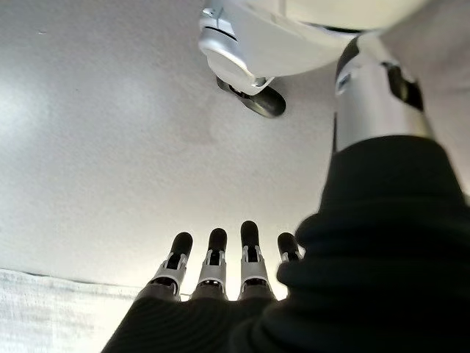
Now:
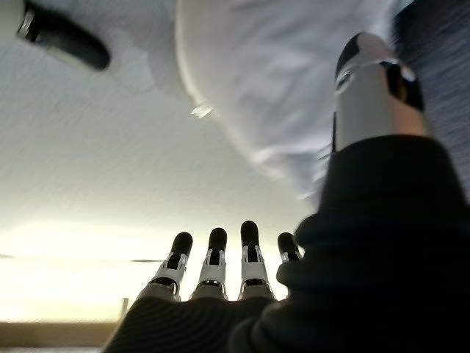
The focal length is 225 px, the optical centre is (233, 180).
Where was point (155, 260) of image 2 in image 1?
hidden
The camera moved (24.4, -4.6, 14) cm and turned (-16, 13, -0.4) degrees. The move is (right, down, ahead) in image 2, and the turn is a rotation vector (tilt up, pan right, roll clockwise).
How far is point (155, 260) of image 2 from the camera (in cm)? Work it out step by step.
Same point in image 1: hidden, so can't triangulate
Estimated depth ~ 59.5 cm
